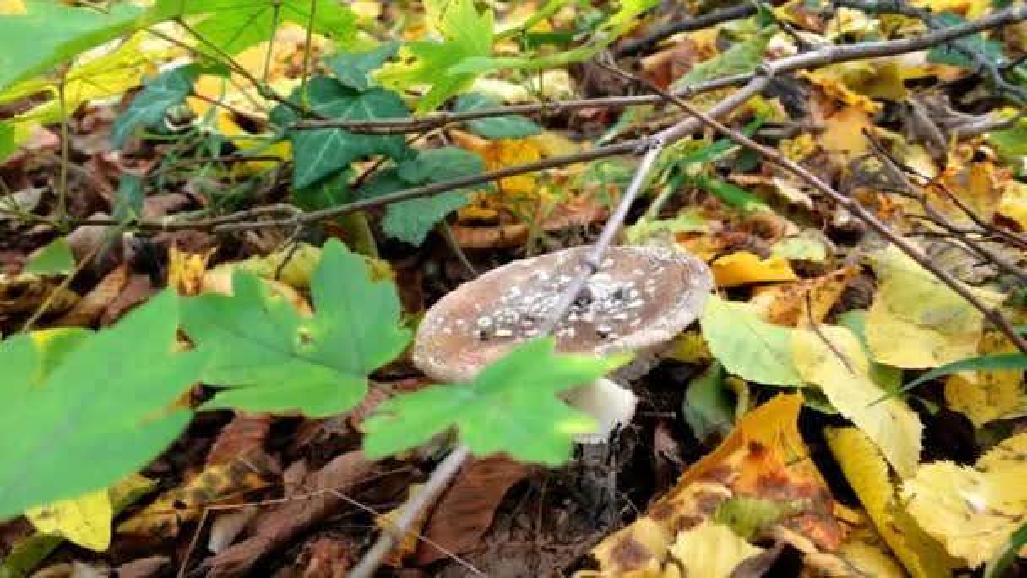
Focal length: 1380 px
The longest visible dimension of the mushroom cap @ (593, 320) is 87 mm.
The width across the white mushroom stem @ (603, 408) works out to 15 mm.
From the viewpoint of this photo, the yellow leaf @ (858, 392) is 382 mm away.
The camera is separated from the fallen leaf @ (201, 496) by 415 mm.
